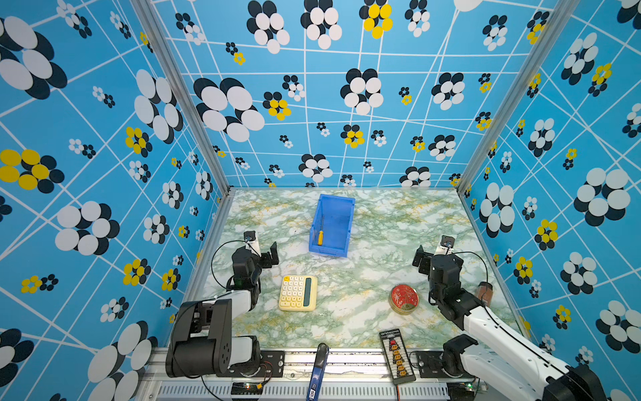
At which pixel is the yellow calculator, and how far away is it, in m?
(299, 293), 0.873 m
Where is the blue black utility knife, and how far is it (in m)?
(323, 349), 0.732 m
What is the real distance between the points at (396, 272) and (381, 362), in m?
0.309
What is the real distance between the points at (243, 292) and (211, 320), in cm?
18.6
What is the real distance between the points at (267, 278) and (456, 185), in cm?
100.9
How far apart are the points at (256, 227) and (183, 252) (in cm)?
29.0
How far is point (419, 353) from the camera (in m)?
0.764
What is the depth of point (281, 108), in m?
0.955
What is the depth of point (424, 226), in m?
1.085
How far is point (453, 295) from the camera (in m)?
0.646
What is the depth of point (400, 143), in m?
1.076
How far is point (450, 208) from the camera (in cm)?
114.6
